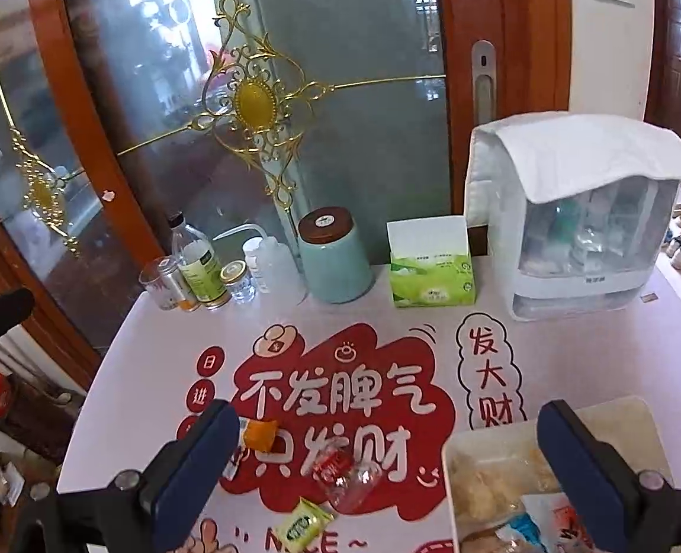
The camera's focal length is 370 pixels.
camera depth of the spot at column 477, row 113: 48.8 cm
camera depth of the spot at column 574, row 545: 22.1 cm
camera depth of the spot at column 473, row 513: 29.9 cm
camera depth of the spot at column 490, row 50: 41.2 cm
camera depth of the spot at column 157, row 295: 69.6 cm
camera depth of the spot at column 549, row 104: 43.3 cm
